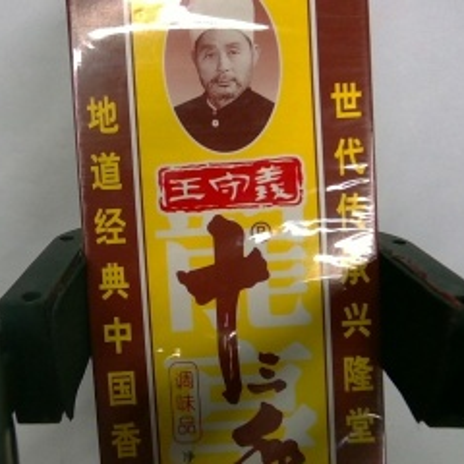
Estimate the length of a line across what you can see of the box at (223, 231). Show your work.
Real size: about 5.6 cm
Endpoints: (85, 237), (374, 226)
Apparent size = sqrt((374 - 85)^2 + (237 - 226)^2) = 289 px
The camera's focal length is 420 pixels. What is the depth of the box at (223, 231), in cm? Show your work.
Distance = focal length * real size / apparent size = 420 * 5.6 / 289 = 8.1 cm
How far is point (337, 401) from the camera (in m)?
0.081
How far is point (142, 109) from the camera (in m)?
0.079
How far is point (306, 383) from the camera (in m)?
0.081
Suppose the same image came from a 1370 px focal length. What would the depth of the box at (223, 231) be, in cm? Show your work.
Distance = focal length * real size / apparent size = 1370 * 5.6 / 289 = 26.5 cm
